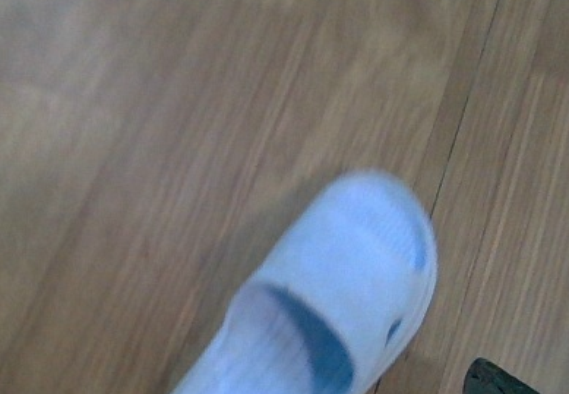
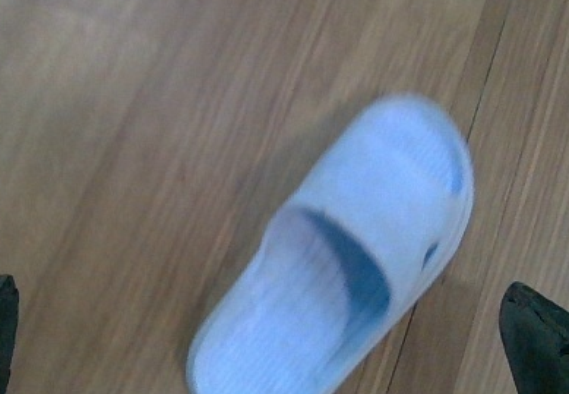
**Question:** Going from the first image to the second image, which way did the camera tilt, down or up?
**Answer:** down

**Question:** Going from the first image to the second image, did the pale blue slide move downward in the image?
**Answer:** no

